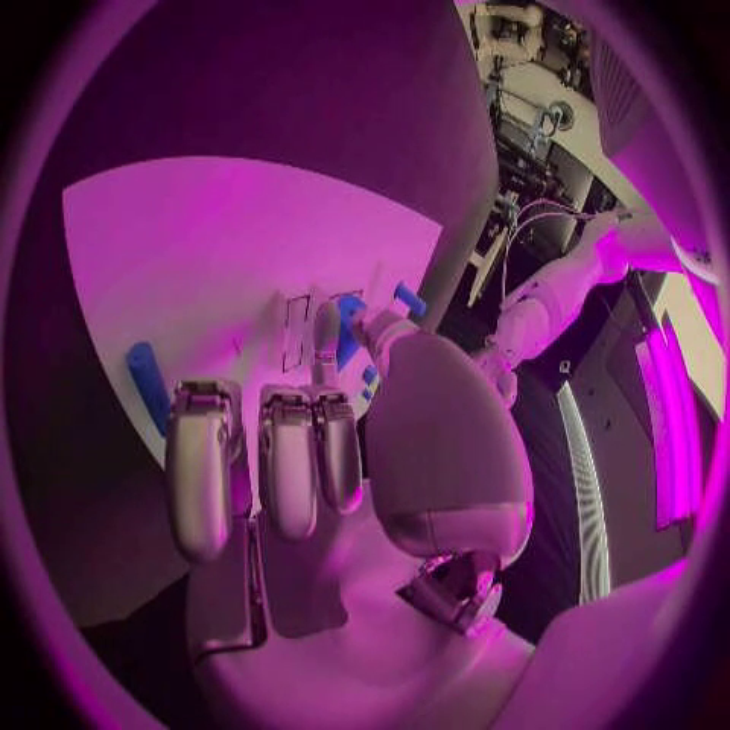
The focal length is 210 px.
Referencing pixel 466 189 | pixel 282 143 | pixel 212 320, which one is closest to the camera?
pixel 282 143

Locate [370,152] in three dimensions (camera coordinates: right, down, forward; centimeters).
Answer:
(0.7, -12.8, 12.4)

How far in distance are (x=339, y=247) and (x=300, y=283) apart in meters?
0.041

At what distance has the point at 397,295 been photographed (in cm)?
26.2

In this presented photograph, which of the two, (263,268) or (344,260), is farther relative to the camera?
(344,260)

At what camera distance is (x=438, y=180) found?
0.212m

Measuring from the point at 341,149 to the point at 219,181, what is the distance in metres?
0.080

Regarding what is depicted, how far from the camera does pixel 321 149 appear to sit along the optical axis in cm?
9.9

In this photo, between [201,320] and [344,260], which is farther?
[344,260]

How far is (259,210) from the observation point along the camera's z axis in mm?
93

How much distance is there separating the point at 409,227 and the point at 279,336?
17.9 cm

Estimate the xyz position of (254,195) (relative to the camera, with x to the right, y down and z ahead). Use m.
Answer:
(-0.056, -0.072, 0.087)

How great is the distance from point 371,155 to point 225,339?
0.494 feet

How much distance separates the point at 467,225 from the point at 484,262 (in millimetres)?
1234

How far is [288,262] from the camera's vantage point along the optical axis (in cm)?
12.7

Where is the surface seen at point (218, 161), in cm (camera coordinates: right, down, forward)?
(-6.6, -7.5, 6.3)

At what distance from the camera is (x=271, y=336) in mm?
148

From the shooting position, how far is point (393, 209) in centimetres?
18.0

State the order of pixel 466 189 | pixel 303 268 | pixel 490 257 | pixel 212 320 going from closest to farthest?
pixel 212 320, pixel 303 268, pixel 466 189, pixel 490 257

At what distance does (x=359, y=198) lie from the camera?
14.3cm

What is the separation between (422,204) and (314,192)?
16.0 cm

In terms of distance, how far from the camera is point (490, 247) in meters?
1.310
